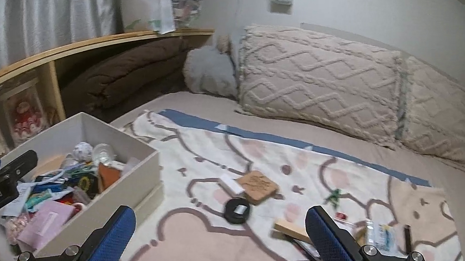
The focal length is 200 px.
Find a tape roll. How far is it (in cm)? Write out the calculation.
Location: (237, 209)
Opposite edges: (224, 209), (250, 212)
Size in the image = √((250 - 224)² + (212 - 209)²) = 26 px
Actual size ≈ 4.5 cm
Depth = focal length · actual size / size in the image = 200 · 4.5 / 26 = 34.6 cm
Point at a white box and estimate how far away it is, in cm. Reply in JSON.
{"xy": [139, 190], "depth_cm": 29.0}
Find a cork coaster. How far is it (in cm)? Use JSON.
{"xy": [258, 187], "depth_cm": 38.3}
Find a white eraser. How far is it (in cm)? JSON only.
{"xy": [229, 184], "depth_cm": 38.8}
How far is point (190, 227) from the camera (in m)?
0.315
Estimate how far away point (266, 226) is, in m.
0.316
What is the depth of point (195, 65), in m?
0.825
